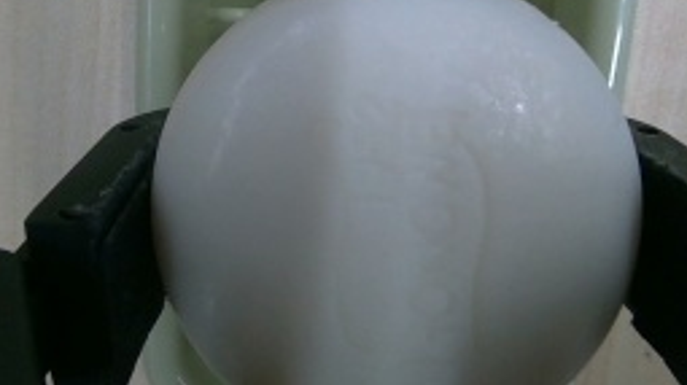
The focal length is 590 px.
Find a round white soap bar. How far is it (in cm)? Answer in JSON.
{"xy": [397, 192], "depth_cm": 6.7}
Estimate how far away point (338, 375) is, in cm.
7.1
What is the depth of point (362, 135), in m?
0.067
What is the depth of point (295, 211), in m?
0.069
